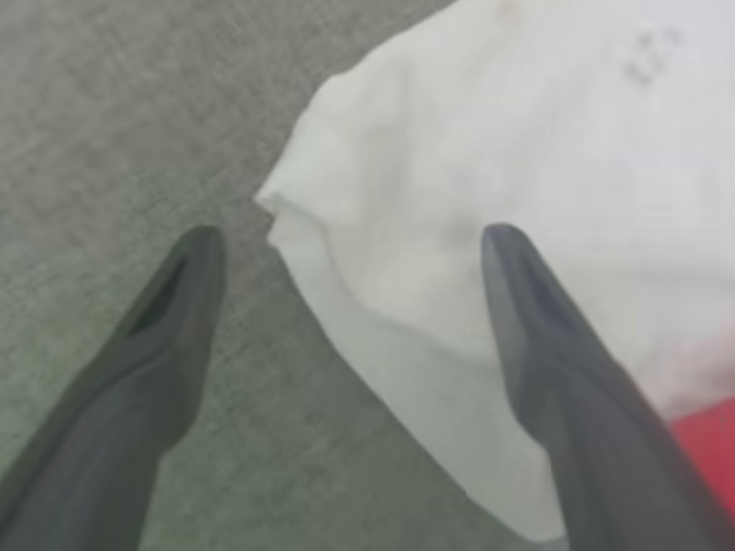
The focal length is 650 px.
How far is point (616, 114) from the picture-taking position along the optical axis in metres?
0.119

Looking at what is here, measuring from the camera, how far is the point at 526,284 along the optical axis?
9.0 centimetres

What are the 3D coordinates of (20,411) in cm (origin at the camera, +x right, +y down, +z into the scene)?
(-5.5, 2.1, 10.5)

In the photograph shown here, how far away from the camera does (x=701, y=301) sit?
118mm

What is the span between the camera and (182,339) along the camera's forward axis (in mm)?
84

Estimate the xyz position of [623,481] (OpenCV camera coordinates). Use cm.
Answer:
(2.5, 2.0, 6.6)

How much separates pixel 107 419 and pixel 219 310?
3.0 cm

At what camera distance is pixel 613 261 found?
117 millimetres

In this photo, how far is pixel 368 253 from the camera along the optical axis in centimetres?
11.0

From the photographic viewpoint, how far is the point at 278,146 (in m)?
0.112

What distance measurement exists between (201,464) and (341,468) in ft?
0.074

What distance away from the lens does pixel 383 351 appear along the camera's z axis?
0.112 metres

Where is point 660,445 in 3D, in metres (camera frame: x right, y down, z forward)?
(0.030, 0.017, 0.069)

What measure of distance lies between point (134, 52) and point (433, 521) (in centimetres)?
9.5

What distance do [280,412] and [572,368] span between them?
5.3 centimetres

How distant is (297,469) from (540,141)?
0.232 feet

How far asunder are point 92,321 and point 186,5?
0.056 meters

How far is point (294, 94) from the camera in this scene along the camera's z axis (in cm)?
11.3
